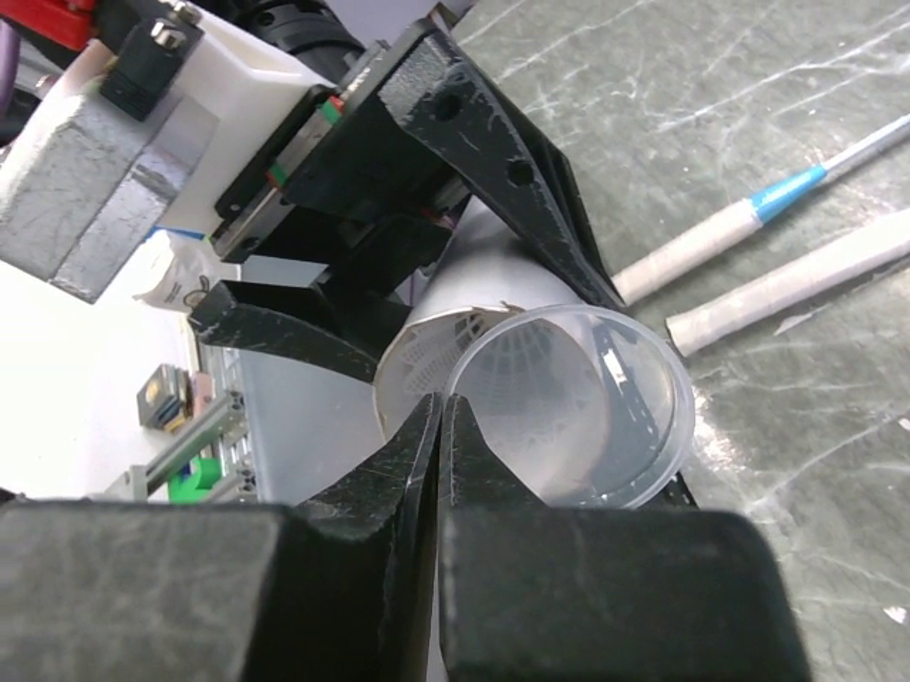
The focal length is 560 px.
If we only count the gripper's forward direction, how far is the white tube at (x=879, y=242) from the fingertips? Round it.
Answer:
approx. 18 cm
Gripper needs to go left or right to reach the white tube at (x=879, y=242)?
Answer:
right
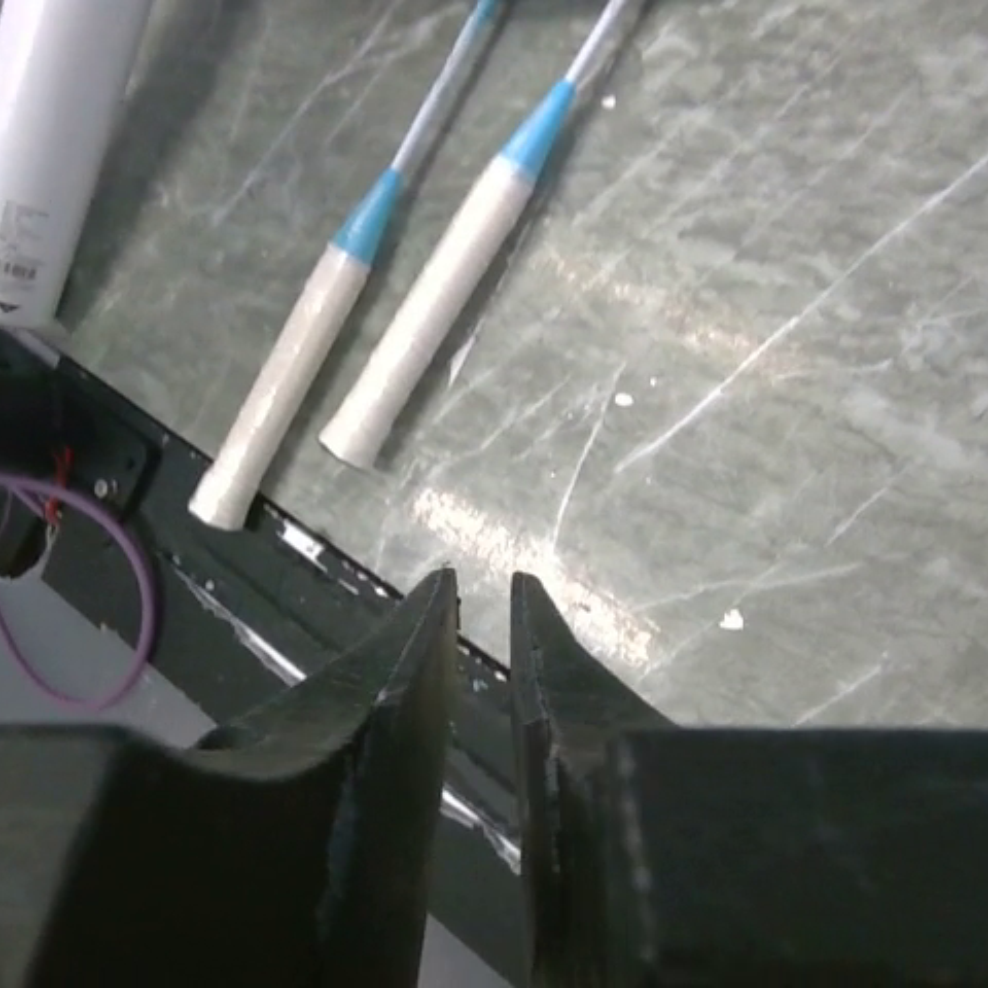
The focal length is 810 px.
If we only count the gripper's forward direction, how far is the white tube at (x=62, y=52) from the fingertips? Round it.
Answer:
approx. 37 cm
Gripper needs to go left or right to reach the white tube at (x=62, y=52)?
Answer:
left
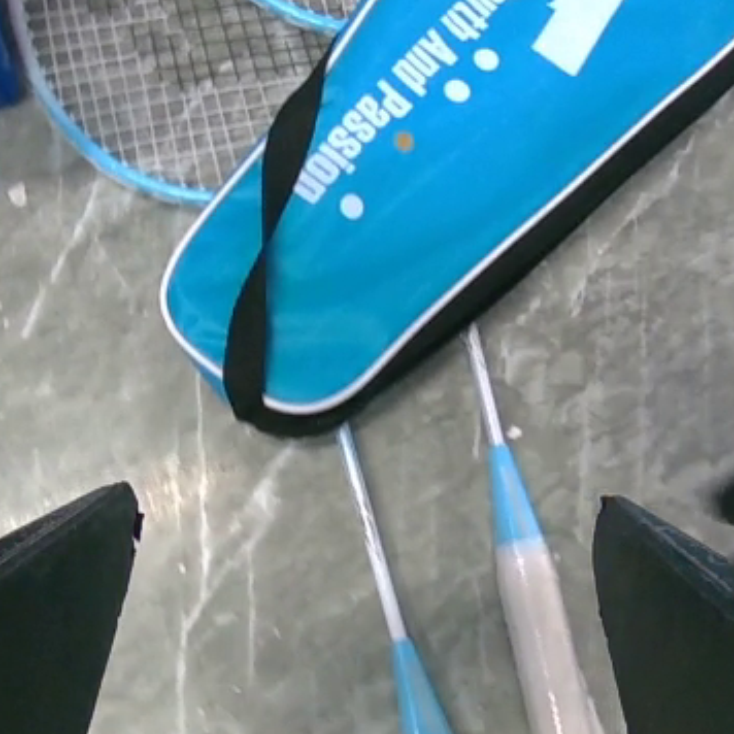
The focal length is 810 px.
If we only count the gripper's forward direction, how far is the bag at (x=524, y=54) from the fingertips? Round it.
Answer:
approx. 29 cm
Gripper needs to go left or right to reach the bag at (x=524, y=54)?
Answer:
right
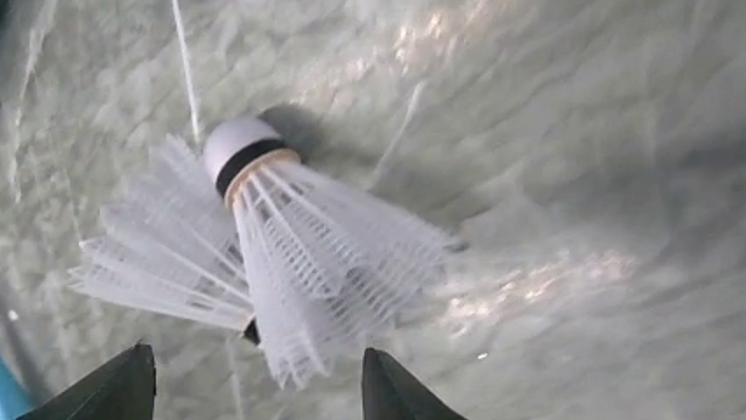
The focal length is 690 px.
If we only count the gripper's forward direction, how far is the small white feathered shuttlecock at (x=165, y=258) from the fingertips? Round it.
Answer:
approx. 6 cm
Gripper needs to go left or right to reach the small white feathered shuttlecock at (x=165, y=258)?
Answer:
left
